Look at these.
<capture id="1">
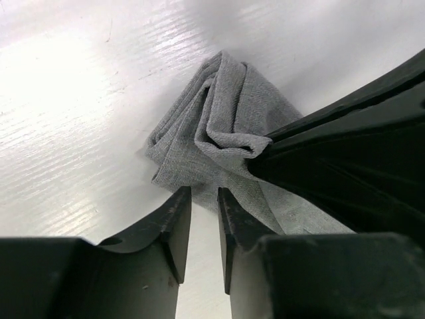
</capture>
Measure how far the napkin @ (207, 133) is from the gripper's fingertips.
3.5 cm.
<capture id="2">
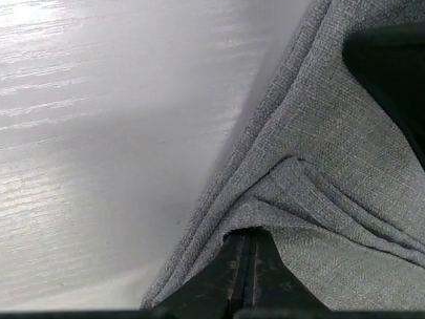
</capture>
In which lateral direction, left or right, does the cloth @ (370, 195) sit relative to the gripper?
Right.
